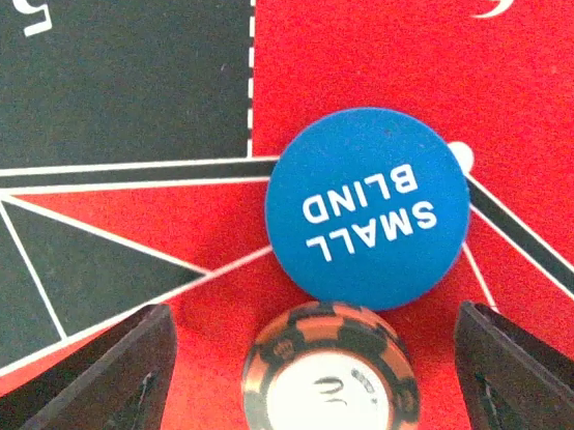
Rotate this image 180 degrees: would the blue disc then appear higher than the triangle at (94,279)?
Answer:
No.
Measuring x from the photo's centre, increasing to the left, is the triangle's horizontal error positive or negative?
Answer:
Positive.
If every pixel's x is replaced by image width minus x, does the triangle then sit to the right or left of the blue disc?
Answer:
Right.
